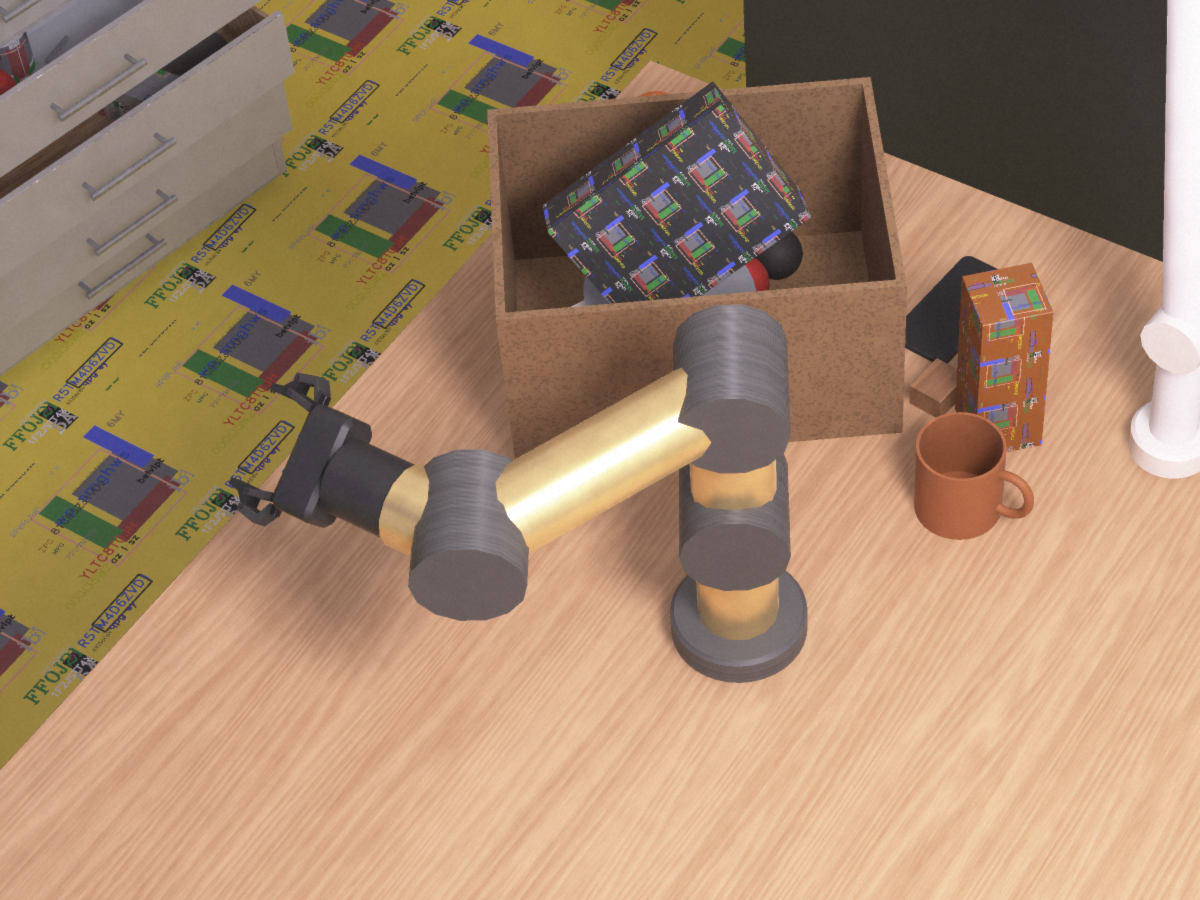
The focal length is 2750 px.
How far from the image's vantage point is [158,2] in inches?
154.50

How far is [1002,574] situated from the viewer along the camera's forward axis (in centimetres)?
271.2

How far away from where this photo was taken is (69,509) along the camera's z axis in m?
4.041

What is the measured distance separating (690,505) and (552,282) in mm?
555

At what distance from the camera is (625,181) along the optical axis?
8.800 feet

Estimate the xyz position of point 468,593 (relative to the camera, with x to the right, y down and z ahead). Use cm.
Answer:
(-11.2, 12.2, 235.1)

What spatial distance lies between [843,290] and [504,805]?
0.593 m

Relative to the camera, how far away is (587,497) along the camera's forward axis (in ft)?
7.745

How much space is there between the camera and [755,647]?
2.631 metres

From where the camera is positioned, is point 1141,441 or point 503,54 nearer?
point 1141,441

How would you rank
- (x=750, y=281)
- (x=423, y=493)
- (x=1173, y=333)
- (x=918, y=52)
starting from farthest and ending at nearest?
(x=918, y=52)
(x=750, y=281)
(x=1173, y=333)
(x=423, y=493)

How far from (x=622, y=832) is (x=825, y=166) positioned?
0.798 meters

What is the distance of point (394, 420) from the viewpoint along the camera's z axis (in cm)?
289.3

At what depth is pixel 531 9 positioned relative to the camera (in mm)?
4690

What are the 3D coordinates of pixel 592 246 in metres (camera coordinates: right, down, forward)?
(-0.007, -0.201, 2.714)

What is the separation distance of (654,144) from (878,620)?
0.513 meters

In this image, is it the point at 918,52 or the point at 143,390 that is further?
the point at 143,390
